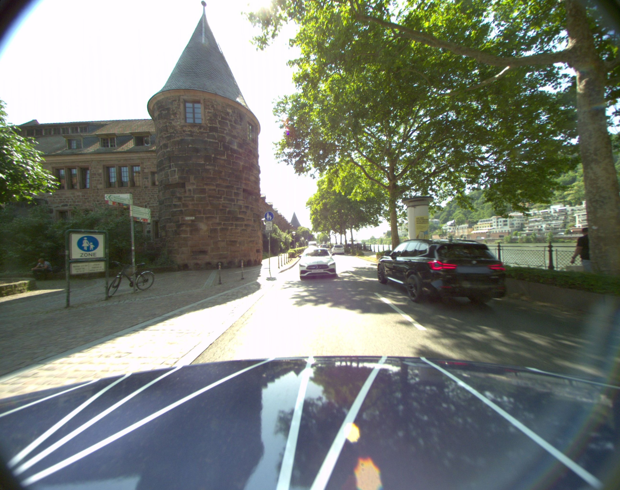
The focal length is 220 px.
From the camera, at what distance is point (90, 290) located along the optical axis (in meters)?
9.34

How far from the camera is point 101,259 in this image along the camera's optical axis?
665 cm

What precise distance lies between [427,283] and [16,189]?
1342 cm

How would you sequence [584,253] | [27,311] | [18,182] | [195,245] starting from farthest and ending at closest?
[195,245], [18,182], [27,311], [584,253]

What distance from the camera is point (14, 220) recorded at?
614 inches

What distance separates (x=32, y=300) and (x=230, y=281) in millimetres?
6647

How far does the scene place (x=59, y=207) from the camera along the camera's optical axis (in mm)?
17597

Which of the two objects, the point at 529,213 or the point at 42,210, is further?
the point at 42,210

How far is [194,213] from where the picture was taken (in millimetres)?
13975

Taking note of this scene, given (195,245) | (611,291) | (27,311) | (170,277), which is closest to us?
(611,291)

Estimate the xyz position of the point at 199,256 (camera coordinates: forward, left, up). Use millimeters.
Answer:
(14443, 7441, -594)

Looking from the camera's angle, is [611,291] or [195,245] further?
[195,245]

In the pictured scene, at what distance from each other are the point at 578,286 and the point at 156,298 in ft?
37.7

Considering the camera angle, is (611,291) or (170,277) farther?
(170,277)

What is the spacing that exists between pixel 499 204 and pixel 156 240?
80.9 feet

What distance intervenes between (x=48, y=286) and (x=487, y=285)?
1746cm

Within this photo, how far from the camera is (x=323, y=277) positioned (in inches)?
444

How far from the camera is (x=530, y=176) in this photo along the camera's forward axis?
47.4 feet

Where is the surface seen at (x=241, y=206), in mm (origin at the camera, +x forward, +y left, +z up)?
(15594, 4981, 2950)

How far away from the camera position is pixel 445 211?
63.2 ft

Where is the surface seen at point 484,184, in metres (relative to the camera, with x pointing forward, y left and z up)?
(15.38, -12.26, 4.44)

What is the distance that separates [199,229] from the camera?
1415 cm

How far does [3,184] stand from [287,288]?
10.0 metres
